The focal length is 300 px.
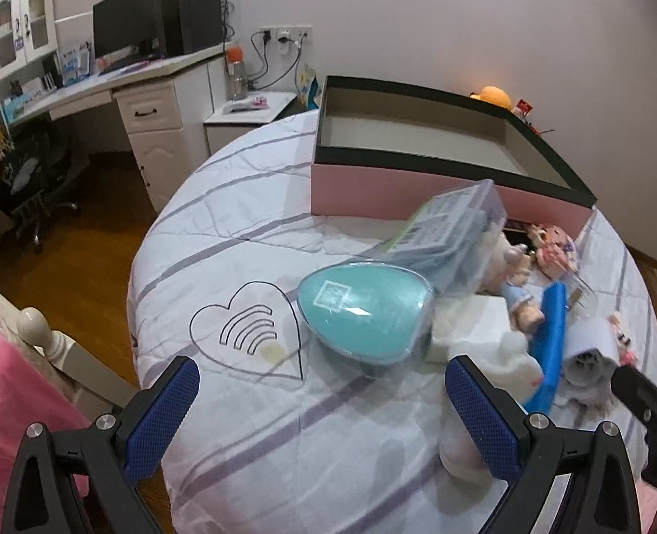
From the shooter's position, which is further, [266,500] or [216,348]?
[216,348]

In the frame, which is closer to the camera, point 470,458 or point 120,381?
point 470,458

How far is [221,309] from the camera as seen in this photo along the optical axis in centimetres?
16.8

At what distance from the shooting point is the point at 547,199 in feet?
0.674

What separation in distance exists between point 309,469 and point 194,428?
0.061 m

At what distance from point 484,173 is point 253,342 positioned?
0.201m

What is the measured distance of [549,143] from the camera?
3.710 ft

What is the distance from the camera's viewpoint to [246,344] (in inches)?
6.12

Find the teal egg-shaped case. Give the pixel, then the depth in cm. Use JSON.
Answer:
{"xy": [364, 321], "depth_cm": 13.6}

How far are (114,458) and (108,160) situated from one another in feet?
8.041

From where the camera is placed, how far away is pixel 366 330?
13.5cm

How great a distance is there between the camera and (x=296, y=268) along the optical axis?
0.192 metres

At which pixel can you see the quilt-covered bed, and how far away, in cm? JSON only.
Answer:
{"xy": [249, 225], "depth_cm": 21.7}

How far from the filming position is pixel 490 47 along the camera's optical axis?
2.932 ft

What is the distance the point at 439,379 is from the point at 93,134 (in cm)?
251.6

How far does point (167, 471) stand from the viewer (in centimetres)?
11.3

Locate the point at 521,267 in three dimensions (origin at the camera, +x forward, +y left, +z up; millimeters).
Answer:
(164, -125, 0)

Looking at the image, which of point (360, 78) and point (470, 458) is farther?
point (360, 78)

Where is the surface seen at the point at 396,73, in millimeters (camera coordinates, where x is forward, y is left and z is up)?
(1108, -310, 869)
